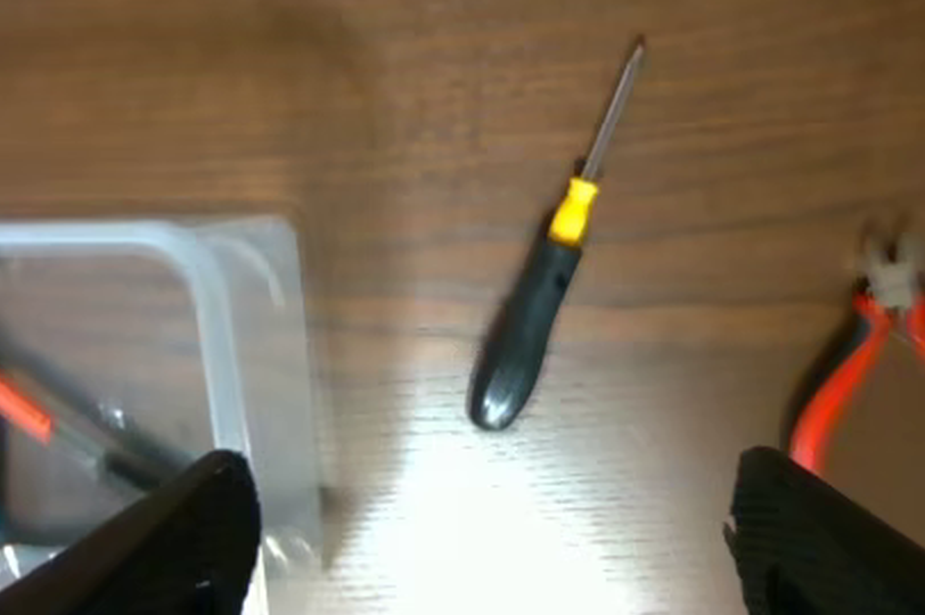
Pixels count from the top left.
Q: The pliers, relative to the gripper: left side or right side?
A: right
Q: how far to the yellow-handled screwdriver from the fingertips
No need to be exact.
A: 171 millimetres
Q: how far left or right do the fingers have to go to be in line with the container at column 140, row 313
No need to be exact.
A: 139 millimetres to the left
Q: Project the fingertip-to-pliers vector onto the approach axis: how long is it? No need to be exact.
A: 155 millimetres
